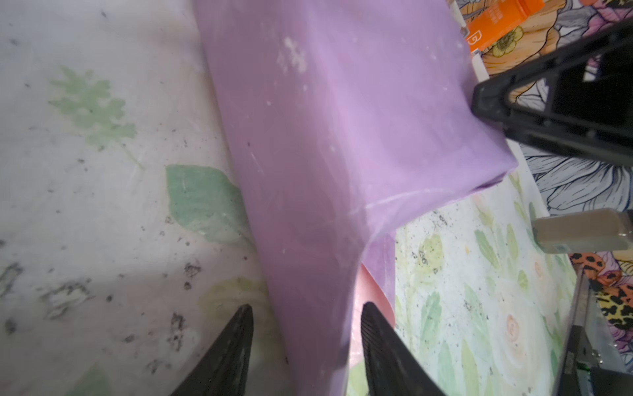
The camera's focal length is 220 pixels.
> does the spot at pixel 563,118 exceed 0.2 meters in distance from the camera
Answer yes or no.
No
